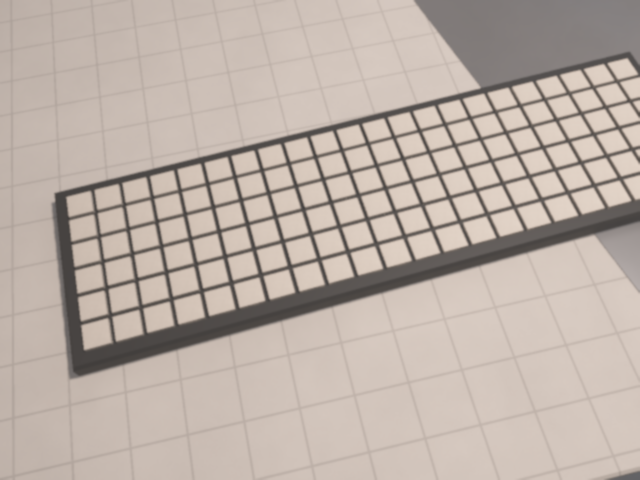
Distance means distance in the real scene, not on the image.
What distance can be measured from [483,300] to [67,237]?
273mm

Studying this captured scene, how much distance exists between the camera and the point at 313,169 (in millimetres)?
433

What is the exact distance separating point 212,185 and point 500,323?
208 mm

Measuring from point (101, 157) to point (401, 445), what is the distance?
11.43 inches

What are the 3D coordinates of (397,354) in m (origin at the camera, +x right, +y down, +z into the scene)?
(0.048, 0.070, 0.390)

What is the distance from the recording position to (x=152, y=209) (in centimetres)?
42.4

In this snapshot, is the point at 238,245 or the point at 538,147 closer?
the point at 238,245

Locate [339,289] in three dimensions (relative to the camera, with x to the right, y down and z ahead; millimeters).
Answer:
(12, 31, 395)

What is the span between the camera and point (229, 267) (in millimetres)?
404

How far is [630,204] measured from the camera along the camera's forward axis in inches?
16.43

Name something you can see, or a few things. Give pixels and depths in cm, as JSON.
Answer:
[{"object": "keyboard", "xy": [346, 210], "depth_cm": 41.7}]

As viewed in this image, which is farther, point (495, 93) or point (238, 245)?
point (495, 93)

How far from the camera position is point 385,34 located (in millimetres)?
512

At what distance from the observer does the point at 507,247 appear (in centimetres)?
40.5

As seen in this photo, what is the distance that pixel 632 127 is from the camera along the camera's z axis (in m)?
0.442

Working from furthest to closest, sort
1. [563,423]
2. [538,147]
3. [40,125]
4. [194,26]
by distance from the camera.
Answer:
[194,26]
[40,125]
[538,147]
[563,423]

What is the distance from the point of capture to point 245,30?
518 millimetres

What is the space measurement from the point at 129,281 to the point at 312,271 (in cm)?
11.6
